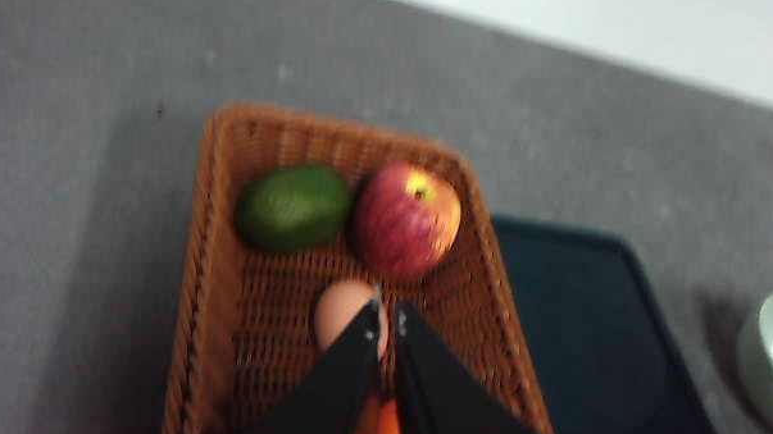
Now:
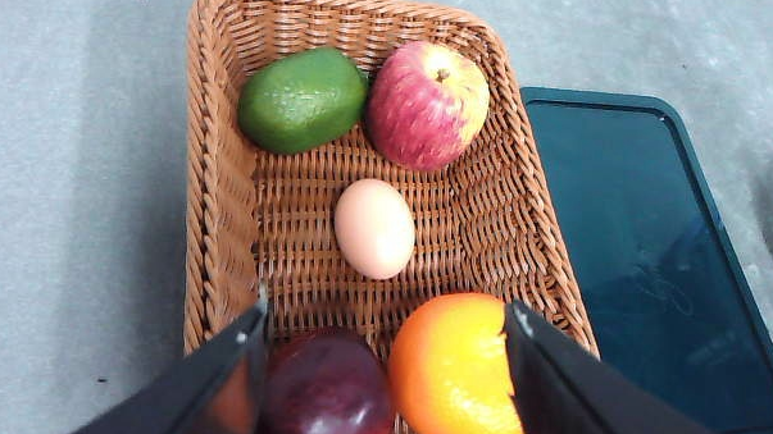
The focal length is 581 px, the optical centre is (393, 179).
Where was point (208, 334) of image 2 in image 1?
[188, 404]
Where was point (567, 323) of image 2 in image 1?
[530, 425]
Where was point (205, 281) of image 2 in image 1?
[191, 353]
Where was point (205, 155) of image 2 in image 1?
[204, 242]
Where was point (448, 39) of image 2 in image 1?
[426, 164]
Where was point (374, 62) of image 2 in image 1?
[360, 182]
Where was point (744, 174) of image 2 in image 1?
[697, 311]
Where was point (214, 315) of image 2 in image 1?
[196, 387]
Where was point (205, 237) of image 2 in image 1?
[195, 314]
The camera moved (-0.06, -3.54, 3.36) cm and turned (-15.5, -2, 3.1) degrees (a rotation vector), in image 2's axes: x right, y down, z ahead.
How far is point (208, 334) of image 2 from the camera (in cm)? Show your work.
In image 1: (188, 404)
Lens distortion: small
Corrected for the turn = (188, 404) rotated by (15.5, 2, -3.1) degrees = (230, 244)
Parallax in y = 244 − 334 = -90 px
Pixels from centre = 244 − 179 = 65 px
Depth = (focal length × move down − pixels from centre × move ahead) / parallax = (581 × (-3.54) − 65 × 3.36) / (-90) = (-2056.74 − 218.4) / (-90) = -2275.14 / (-90) = 25.3 cm
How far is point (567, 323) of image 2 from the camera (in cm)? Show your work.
In image 1: (530, 425)
Lens distortion: small
Corrected for the turn = (530, 425) rotated by (15.5, 2, -3.1) degrees = (549, 249)
Parallax in y = 249 − 323 = -74 px
Pixels from centre = 249 − 179 = 70 px
Depth = (focal length × move down − pixels from centre × move ahead) / parallax = (581 × (-3.54) − 70 × 3.36) / (-74) = (-2056.74 − 235.2) / (-74) = -2291.94 / (-74) = 31.0 cm
